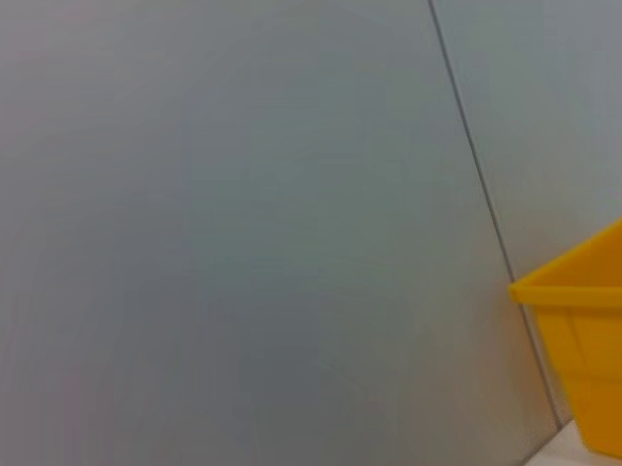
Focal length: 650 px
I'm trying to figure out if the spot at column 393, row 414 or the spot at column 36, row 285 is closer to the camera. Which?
The spot at column 36, row 285
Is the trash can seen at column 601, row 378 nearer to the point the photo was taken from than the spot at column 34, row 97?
No
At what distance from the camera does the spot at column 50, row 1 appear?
0.288m
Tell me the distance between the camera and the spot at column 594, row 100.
0.511m
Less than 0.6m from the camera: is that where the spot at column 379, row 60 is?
Yes
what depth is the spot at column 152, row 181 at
0.300m
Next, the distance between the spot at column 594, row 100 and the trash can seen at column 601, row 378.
0.237m
